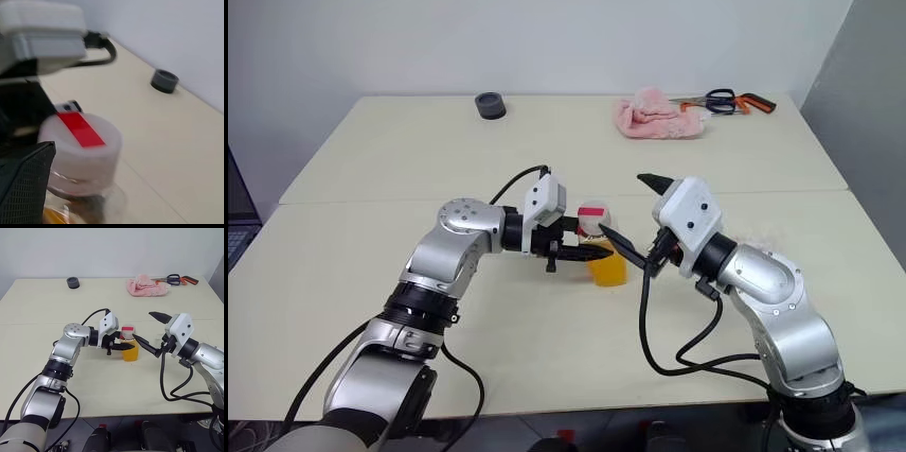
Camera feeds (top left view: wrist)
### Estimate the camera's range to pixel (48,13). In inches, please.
4.8 in

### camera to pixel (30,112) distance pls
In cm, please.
16.0 cm

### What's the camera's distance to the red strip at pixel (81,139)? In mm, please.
135 mm

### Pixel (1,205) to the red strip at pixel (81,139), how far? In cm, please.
7.4 cm

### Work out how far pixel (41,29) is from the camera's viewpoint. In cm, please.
11.9 cm

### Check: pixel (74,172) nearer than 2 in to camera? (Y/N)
N

